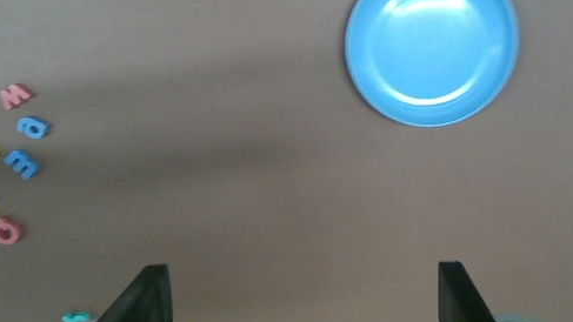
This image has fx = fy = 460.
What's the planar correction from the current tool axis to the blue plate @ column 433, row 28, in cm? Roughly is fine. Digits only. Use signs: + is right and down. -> (13, -11)
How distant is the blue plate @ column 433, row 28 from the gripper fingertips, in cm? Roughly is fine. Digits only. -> 43
